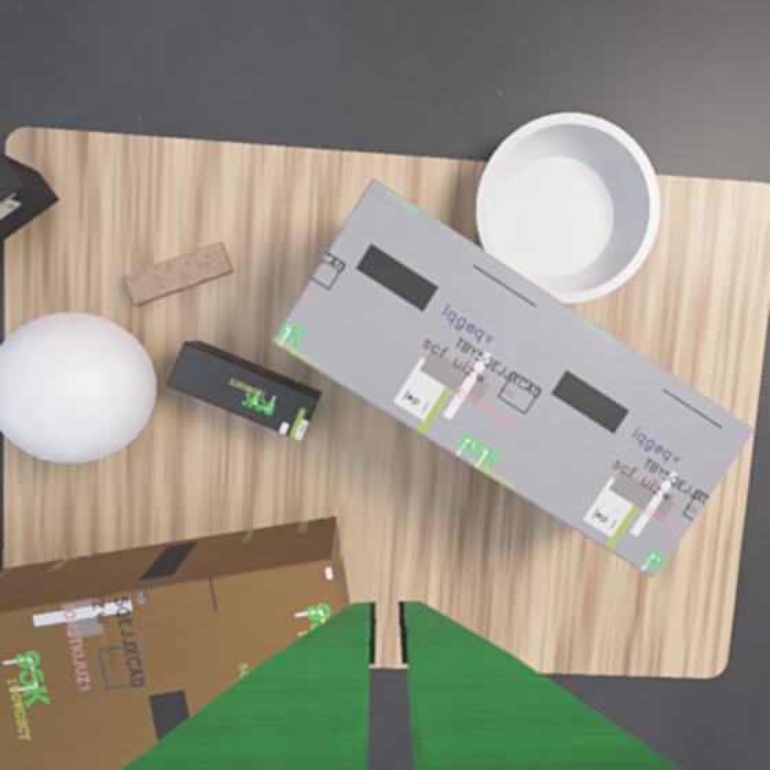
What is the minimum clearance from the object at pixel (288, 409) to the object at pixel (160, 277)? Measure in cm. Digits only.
2.6

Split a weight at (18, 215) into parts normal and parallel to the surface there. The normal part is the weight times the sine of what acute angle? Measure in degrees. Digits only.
0

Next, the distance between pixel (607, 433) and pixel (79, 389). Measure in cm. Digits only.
21.1

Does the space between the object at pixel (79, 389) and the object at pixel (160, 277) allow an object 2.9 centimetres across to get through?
No.

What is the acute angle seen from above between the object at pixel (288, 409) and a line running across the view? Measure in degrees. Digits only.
23

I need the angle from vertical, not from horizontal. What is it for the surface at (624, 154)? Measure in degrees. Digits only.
13

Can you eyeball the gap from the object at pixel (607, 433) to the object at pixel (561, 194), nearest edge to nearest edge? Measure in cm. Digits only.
0.5

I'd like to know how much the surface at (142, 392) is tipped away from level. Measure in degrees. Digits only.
77

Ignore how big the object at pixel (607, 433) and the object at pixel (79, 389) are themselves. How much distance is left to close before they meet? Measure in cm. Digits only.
6.2

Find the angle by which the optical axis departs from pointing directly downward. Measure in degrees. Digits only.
6

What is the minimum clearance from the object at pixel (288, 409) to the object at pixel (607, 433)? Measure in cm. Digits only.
1.4

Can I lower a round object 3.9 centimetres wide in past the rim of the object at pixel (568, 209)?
Yes.

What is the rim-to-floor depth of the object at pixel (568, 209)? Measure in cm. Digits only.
1.9

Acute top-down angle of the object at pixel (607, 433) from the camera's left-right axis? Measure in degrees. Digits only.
32

